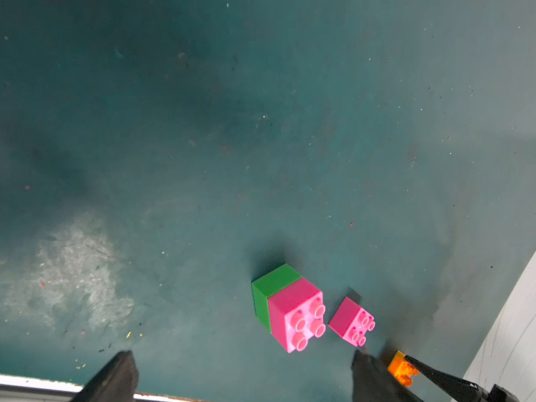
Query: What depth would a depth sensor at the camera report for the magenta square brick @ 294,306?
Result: Somewhere near 7.1 inches.
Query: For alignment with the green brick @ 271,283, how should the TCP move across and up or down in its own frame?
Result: Move the gripper 0.7 inches right and 1.8 inches down.
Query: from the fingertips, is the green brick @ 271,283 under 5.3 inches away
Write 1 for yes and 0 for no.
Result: 1
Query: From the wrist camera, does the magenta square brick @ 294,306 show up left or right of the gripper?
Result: The magenta square brick @ 294,306? right.
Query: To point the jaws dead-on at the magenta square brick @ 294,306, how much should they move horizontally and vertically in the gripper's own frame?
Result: You'd move 1.2 inches right and 1.7 inches down.
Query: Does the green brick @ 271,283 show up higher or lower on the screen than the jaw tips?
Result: The green brick @ 271,283 is higher in the image.
